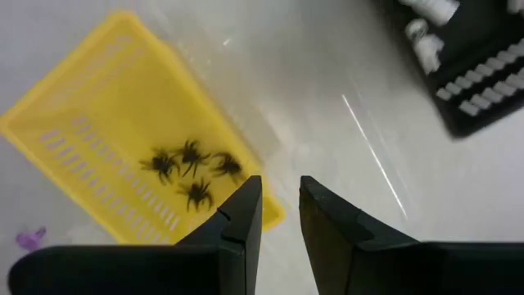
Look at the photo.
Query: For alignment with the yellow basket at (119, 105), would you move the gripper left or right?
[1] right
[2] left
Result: 2
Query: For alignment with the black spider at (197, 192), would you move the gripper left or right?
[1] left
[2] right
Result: 1
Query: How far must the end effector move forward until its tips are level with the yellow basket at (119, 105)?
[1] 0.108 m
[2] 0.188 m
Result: 1
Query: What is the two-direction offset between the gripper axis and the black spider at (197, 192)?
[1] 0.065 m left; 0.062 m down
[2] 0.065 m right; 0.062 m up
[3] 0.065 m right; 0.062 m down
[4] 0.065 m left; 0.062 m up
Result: 1
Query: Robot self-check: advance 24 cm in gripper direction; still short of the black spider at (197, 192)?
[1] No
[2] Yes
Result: 1
